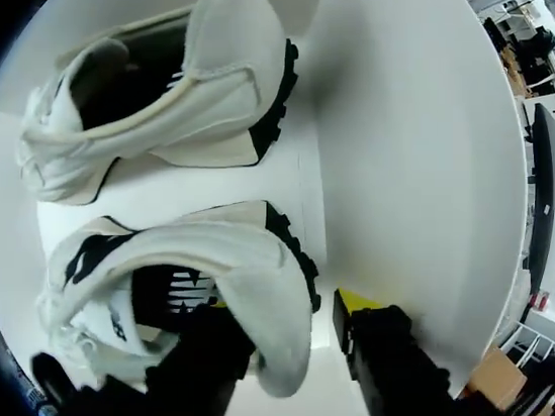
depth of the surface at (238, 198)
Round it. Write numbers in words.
Sixteen centimetres.

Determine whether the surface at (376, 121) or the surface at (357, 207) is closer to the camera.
The surface at (376, 121).

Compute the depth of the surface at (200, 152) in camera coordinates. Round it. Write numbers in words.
Fourteen centimetres.

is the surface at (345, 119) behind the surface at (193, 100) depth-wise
Yes.

